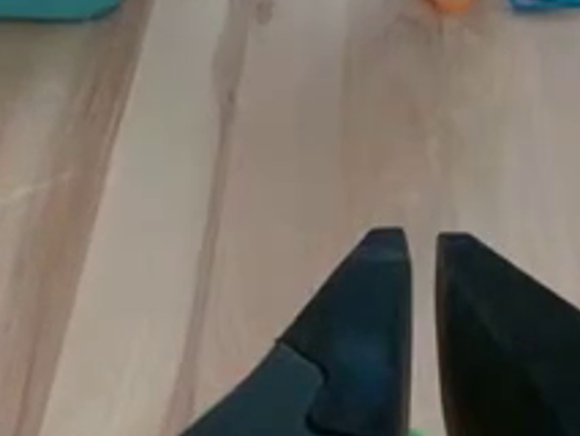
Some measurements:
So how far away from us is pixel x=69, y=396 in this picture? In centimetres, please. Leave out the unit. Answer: 30.2
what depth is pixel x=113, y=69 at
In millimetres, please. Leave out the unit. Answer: 391
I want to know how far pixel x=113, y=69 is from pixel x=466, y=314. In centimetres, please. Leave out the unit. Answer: 32.8
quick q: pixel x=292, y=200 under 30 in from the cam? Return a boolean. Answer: true
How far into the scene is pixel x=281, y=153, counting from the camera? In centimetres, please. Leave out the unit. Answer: 36.7
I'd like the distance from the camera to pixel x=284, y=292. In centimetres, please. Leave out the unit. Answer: 32.8
